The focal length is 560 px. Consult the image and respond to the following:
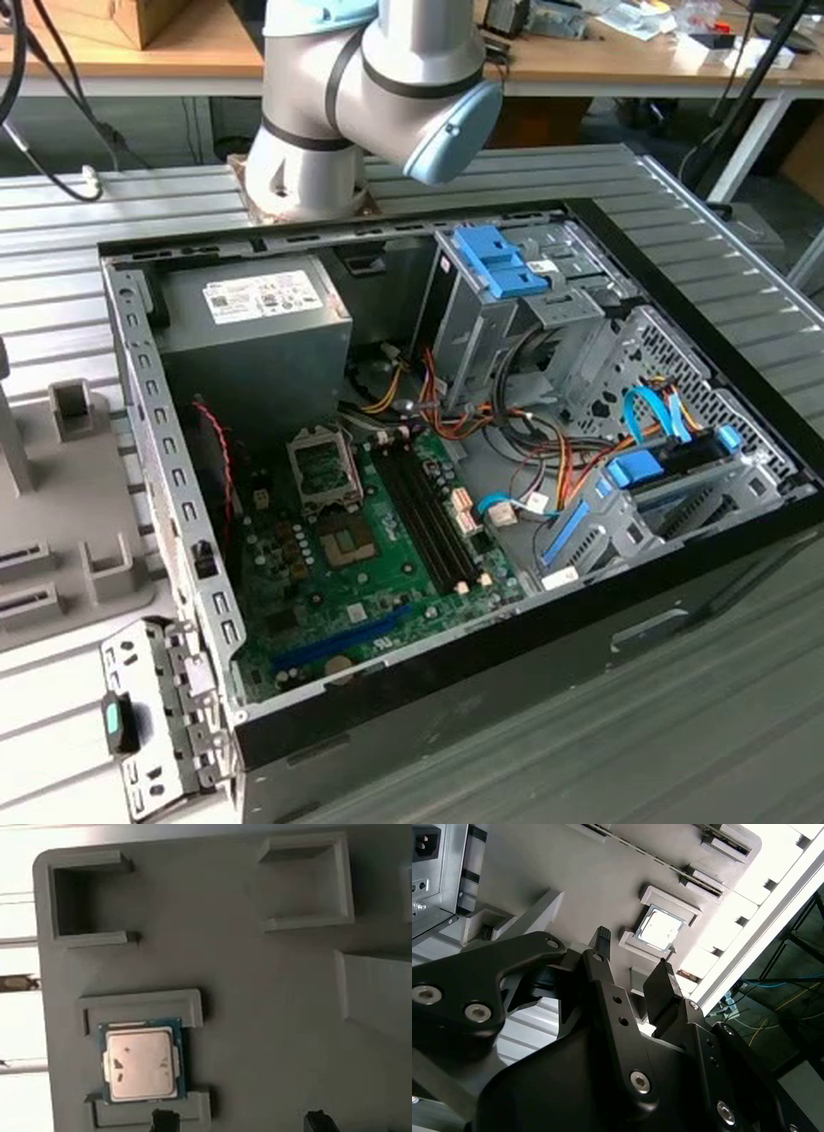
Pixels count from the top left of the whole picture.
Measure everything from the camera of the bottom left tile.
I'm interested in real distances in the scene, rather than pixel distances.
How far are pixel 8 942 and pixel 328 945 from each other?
0.155m

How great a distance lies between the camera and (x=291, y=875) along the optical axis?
262 mm

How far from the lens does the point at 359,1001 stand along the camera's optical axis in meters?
0.247

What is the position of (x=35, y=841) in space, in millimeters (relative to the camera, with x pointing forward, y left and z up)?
(266, 83, 67)

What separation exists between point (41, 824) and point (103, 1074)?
0.124m

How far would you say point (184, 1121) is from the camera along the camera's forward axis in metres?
0.270

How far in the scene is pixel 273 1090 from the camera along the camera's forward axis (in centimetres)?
27.3

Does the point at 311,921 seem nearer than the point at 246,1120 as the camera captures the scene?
Yes

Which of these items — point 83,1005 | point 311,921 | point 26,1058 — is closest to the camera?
point 311,921

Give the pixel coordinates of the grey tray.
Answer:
(290,1016)

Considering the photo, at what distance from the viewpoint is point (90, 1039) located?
26.8 cm

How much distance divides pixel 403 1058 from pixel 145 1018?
125 mm

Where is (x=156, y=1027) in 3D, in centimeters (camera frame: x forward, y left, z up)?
(25.6, 2.2, -2.2)

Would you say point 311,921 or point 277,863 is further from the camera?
point 277,863

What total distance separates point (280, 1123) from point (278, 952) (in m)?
0.082

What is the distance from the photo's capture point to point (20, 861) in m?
0.267

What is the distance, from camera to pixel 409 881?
260 millimetres

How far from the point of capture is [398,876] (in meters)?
0.265
